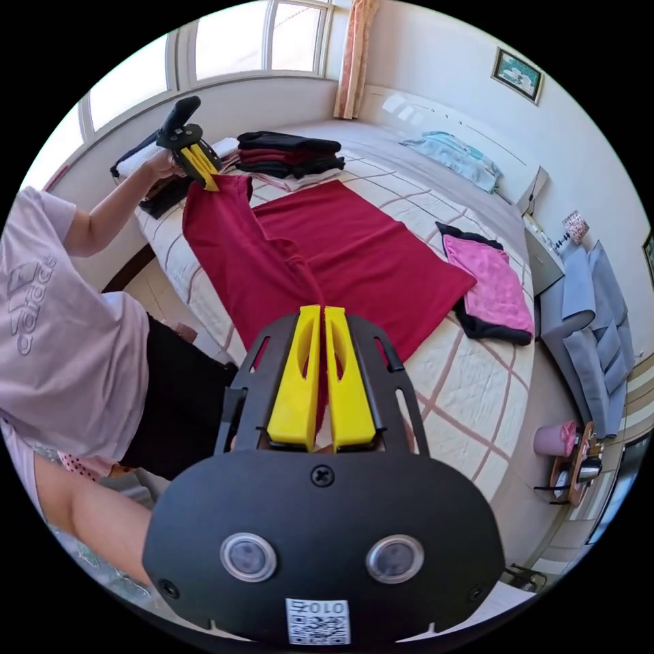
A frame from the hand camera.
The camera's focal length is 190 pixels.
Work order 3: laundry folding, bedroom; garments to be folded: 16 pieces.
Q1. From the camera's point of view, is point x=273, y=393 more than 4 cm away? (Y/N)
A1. Y

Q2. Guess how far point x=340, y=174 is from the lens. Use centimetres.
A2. 59.6

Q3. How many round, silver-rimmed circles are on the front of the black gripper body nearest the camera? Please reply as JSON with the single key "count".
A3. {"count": 2}

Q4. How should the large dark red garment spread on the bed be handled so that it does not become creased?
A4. It should be gripped gently by its edges and smoothed flat before each fold.

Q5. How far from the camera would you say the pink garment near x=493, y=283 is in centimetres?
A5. 38.6

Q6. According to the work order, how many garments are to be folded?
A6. The work order specifies 16 pieces to be folded.

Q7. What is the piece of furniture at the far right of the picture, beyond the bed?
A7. It is a grey upholstered sofa.

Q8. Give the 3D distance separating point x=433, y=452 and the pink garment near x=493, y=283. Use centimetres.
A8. 45.2

